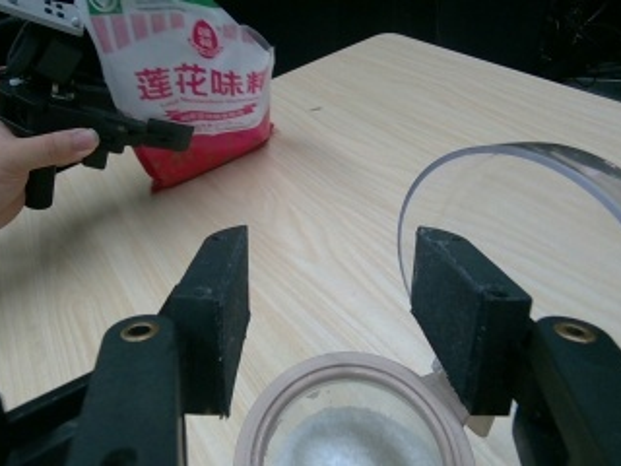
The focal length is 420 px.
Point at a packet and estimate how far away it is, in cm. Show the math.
Location: (187, 63)
Opposite edges: (112, 99), (262, 39)
Size in the image = √((262 - 112)² + (99 - 39)²) = 162 px
Actual size ≈ 13.2 cm
Distance = focal length × actual size / size in the image = 420 × 13.2 / 162 = 34.2 cm
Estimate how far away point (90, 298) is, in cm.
33.1
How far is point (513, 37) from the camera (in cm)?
139.1
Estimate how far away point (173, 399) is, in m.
0.053
